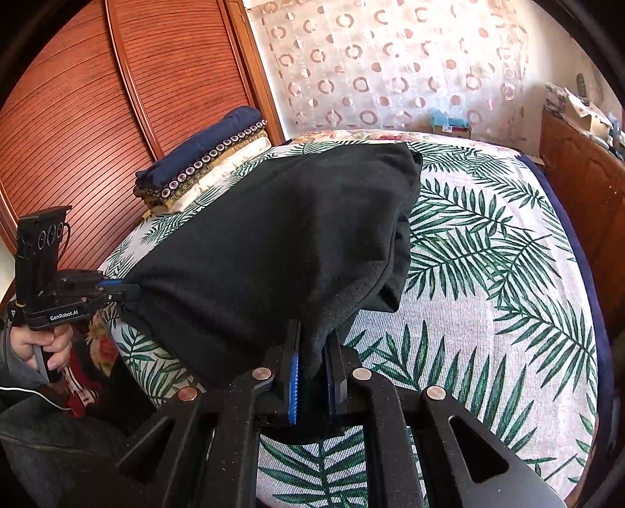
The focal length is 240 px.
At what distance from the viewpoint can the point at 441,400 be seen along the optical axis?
61mm

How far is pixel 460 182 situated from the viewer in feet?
0.747

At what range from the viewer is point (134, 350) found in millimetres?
168

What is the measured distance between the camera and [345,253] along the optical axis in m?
0.147

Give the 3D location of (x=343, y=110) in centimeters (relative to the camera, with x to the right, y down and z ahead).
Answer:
(28.3, -137.9, 181.1)

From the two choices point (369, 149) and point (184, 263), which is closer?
point (184, 263)

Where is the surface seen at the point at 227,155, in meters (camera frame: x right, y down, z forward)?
(-0.158, -0.212, 0.410)

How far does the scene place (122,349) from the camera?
0.170 meters

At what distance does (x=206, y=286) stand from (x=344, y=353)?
0.132 m

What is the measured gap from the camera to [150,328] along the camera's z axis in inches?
7.10

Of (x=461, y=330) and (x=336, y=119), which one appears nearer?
(x=461, y=330)

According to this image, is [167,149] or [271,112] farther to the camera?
[271,112]

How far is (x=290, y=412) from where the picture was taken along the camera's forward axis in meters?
0.066

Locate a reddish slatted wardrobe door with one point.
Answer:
[116,97]

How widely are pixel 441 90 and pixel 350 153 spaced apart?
73.50 inches

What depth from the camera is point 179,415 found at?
0.057 m

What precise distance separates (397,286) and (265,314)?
8.5cm

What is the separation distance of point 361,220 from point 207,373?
0.484 ft
